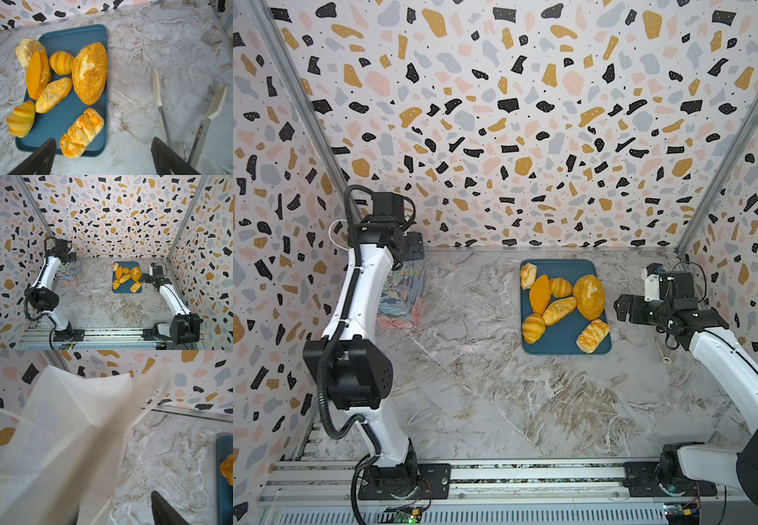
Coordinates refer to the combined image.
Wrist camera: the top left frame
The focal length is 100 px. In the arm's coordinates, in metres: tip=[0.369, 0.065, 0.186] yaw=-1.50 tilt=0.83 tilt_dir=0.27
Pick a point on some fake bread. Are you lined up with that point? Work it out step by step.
Fake bread: at (90, 72)
Spot straight below the gripper: (116, 131)
Error right in the picture ≈ -0.052 m
Error up in the picture ≈ 0.126 m
Picture right, in the arm's axes = (cos(yaw), sin(yaw)) = (cos(-1.50), sin(-1.50)) = (0.071, -0.997)
Picture up, in the arm's axes = (-sin(yaw), cos(yaw)) = (0.997, 0.071)
Move = error right × picture right + error up × picture up = -0.052 × (0.071, -0.997) + 0.126 × (0.997, 0.071) = (0.122, 0.061) m
New position = tip + move = (0.369, 0.065) + (0.122, 0.061) = (0.491, 0.126) m
Distance to move = √(0.122² + 0.061²) = 0.136 m
Lined up (within 0.02 m)? 0.136 ≥ 0.02, so no
